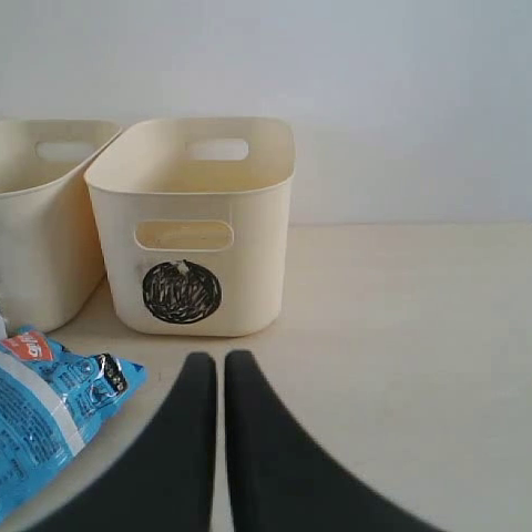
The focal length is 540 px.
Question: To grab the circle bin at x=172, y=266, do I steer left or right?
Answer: Left, as far as I can tell.

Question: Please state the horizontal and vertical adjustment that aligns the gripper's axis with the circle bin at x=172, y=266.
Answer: The gripper should go 0.038 meters left and 0.103 meters down.

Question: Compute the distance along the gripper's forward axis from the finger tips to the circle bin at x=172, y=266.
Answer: Approx. 0.312 meters.

